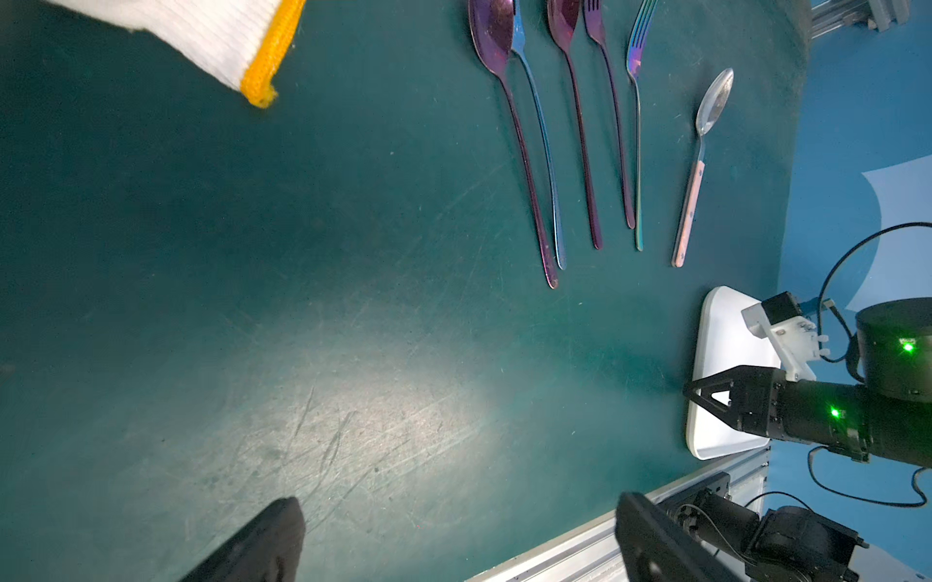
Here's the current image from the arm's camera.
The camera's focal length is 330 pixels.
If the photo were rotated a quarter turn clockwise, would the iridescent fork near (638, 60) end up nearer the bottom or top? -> bottom
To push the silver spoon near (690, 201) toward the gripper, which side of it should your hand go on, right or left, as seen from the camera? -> right
